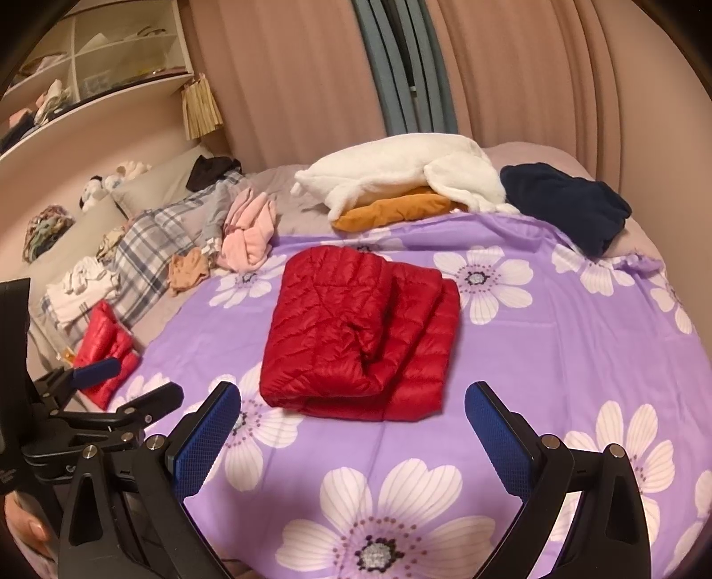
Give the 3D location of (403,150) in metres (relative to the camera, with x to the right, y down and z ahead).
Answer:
(0.126, -0.405, 0.623)

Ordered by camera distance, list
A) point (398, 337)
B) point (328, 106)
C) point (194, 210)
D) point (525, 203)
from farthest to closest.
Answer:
point (328, 106) > point (194, 210) > point (525, 203) > point (398, 337)

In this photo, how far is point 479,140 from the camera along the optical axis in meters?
1.06

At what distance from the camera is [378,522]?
24.2 centimetres

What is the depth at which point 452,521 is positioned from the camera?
0.22 meters

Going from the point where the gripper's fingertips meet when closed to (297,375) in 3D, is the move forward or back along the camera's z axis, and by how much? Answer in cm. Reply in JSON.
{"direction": "forward", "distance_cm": 18.3}

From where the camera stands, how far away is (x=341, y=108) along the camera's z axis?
1.15 meters

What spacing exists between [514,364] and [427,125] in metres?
1.22

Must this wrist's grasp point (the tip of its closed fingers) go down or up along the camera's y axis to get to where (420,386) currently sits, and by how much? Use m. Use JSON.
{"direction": "down", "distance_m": 0.061}

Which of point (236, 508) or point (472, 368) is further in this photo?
point (472, 368)

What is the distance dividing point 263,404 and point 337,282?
233 millimetres

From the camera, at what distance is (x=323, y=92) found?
110.2 cm

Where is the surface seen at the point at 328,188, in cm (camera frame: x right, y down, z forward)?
(-6.9, -31.2, 67.9)

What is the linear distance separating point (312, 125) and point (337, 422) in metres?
1.46

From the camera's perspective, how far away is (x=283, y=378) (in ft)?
1.05

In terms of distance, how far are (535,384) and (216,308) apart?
731 millimetres

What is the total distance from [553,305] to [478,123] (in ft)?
3.53

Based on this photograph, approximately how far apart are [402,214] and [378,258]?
1.010 ft

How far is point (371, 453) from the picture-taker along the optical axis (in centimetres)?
31.6

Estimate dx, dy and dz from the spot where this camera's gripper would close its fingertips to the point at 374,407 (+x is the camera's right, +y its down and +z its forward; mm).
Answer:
(24, 92, 204)

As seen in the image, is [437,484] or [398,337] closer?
[437,484]

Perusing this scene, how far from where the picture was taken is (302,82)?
1080 mm

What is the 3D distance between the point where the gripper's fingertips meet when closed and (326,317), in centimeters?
22.7

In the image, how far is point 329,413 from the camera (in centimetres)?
35.6

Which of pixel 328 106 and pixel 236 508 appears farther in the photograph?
pixel 328 106

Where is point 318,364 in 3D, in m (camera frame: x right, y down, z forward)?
(-0.041, 0.065, 0.302)

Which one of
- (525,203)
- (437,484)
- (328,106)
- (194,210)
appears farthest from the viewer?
(328,106)
